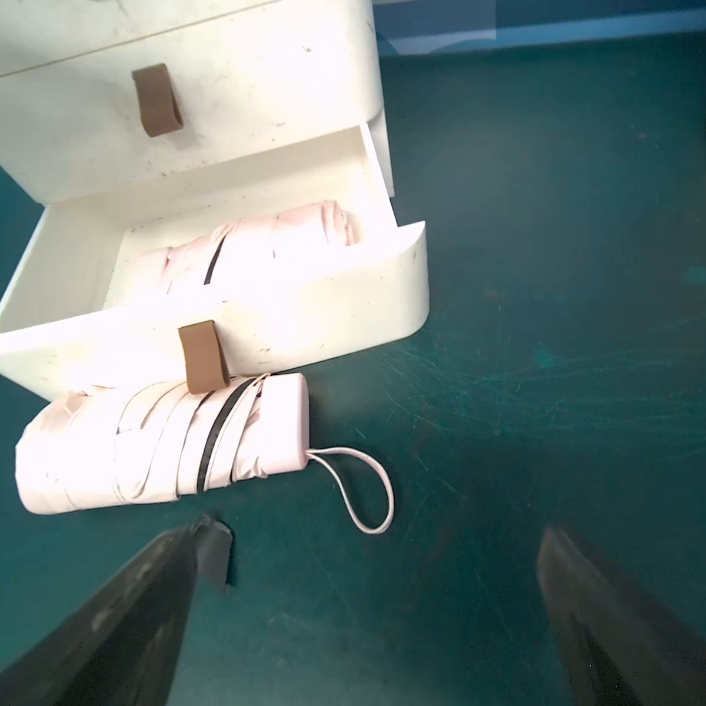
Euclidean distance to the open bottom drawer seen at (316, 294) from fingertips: 6.1in
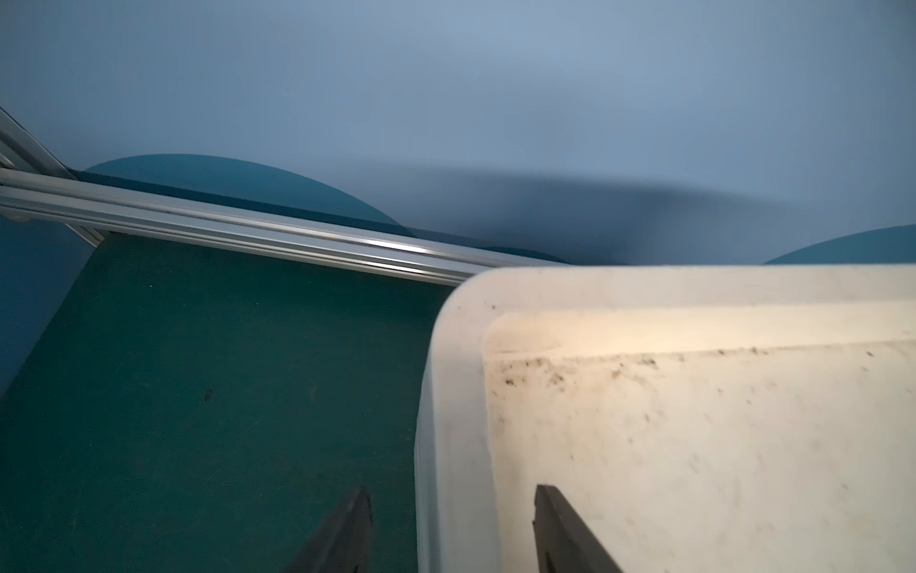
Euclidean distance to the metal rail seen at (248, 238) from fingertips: 12.7in
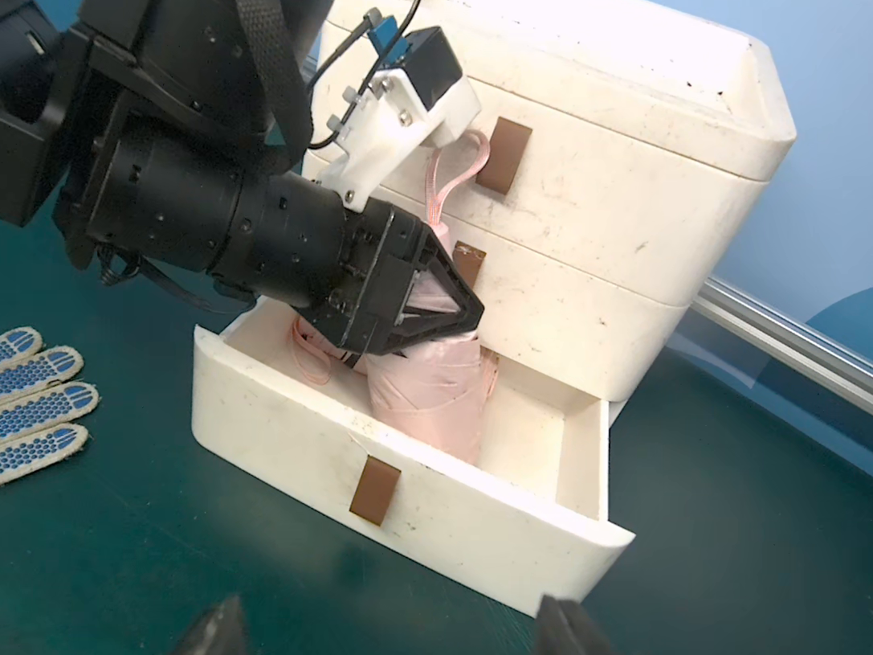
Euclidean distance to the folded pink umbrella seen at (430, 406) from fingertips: 9.8in
